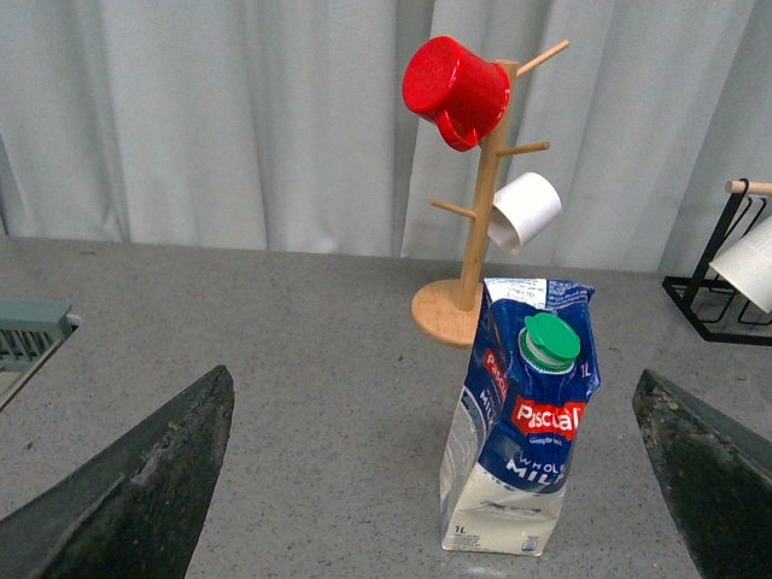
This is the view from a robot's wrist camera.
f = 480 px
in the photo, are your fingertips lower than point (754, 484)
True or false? False.
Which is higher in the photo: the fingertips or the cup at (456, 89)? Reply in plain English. In the photo, the cup at (456, 89) appears higher than the fingertips.
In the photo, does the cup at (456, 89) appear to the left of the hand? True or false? False.
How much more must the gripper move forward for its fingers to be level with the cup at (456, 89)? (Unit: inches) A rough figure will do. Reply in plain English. The approach depth from the fingertips to the cup at (456, 89) is about 13 inches.
